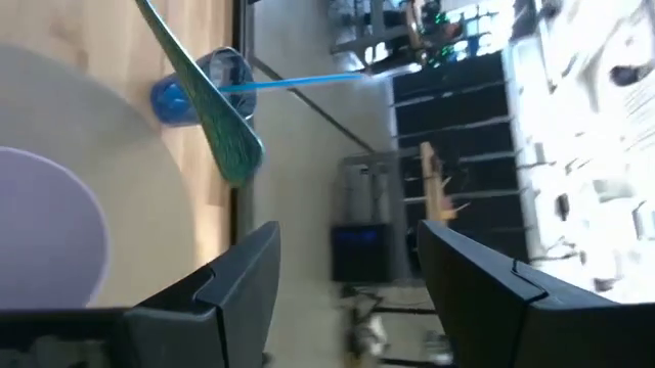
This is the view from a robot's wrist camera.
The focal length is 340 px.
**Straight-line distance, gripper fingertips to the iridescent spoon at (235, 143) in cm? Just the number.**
5.7

